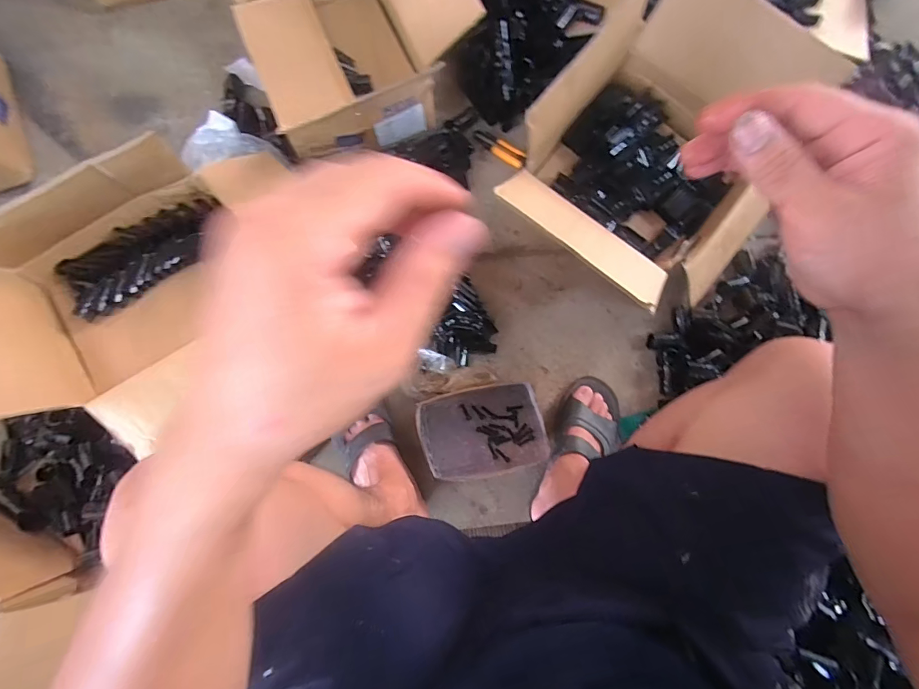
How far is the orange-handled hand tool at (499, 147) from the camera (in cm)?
88.4
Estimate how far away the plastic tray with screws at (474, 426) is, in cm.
73.3
